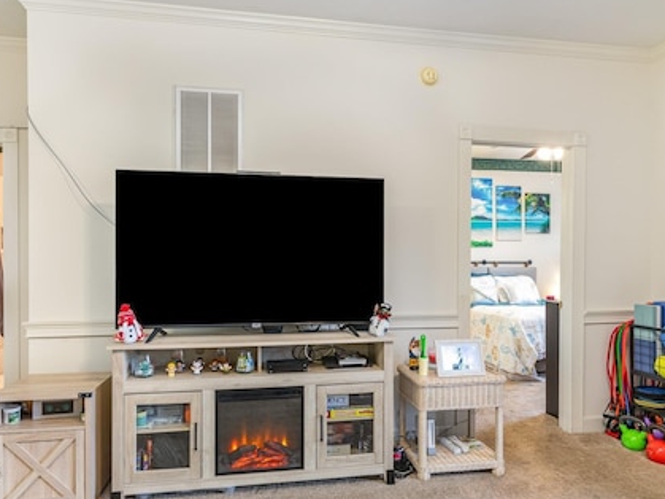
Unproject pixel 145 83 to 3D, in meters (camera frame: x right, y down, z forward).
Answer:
(-1.13, -1.00, 3.12)

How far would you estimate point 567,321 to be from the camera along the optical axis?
3671 mm

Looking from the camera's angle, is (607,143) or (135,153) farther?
(607,143)

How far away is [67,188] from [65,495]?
5.47 feet

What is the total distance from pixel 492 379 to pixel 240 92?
7.54 feet

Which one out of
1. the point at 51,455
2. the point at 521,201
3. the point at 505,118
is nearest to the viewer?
the point at 51,455

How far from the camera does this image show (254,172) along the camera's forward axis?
3114 mm

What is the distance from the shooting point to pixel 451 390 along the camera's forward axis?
9.49ft

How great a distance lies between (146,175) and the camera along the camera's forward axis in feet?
8.97

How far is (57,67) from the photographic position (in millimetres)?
3036

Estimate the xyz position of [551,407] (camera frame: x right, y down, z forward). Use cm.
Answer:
(171, 123, 395)

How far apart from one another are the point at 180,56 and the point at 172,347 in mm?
1768

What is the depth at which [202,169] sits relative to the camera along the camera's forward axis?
315 centimetres

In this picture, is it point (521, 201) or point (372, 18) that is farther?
point (521, 201)

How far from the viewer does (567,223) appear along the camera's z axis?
3677 millimetres

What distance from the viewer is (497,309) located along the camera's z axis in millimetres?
5455

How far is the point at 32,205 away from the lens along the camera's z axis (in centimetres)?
298

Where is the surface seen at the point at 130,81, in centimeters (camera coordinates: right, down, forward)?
(-121, -100, 311)

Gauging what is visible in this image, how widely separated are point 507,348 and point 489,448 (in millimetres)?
2086

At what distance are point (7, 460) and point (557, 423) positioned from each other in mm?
3533

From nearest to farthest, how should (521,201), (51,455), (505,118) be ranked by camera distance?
(51,455), (505,118), (521,201)

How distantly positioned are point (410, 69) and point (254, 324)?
1.96 metres

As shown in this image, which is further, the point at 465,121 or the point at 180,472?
the point at 465,121
